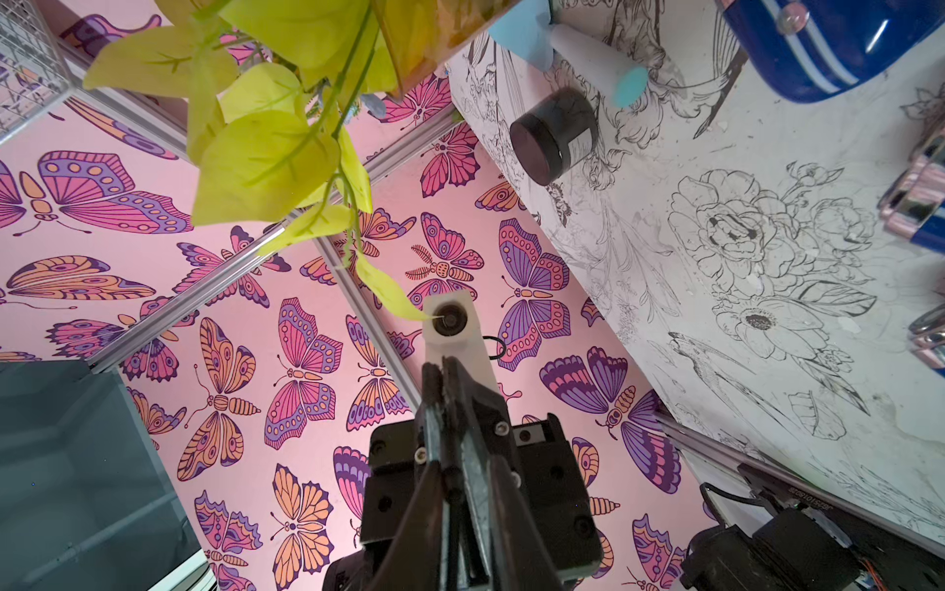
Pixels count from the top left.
I need the width of the black jar at (555, 136).
5.6 centimeters

